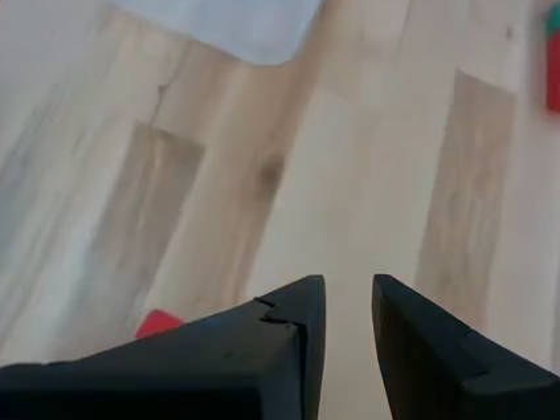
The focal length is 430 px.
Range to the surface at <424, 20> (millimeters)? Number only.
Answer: 292
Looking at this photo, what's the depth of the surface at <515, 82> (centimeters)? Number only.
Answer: 28.9
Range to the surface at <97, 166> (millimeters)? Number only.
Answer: 225
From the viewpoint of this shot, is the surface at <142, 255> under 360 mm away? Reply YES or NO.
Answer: YES.
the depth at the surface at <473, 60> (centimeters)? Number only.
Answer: 28.8
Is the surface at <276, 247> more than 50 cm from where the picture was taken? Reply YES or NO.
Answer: NO.
